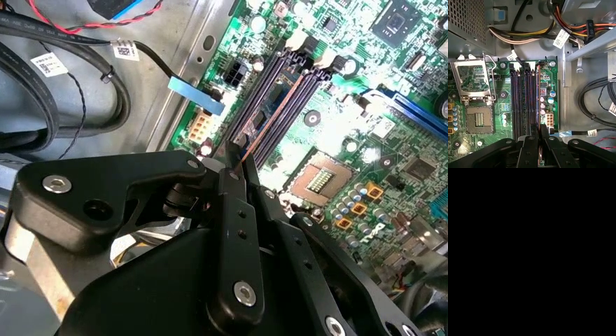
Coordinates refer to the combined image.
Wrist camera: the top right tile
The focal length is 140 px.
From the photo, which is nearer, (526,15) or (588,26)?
(588,26)

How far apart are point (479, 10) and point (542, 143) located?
15.8 cm

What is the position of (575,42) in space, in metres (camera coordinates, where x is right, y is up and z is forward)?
(0.060, 0.057, 0.193)

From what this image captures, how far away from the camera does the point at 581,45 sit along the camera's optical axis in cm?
16.6

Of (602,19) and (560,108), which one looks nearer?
(602,19)

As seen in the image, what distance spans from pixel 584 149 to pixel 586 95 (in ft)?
0.446

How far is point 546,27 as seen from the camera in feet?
0.684

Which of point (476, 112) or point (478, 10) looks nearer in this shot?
point (478, 10)

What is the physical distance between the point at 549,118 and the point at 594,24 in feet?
0.454

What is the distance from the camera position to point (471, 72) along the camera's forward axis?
20.4 centimetres

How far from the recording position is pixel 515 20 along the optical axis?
0.206 metres

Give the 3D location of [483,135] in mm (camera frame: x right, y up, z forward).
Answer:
(-74, -78, 208)

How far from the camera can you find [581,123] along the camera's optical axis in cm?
22.1

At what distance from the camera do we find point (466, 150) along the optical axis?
21.0 centimetres

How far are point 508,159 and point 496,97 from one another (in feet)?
0.381

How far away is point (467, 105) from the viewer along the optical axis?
0.205 metres

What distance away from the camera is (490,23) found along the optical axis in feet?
0.637
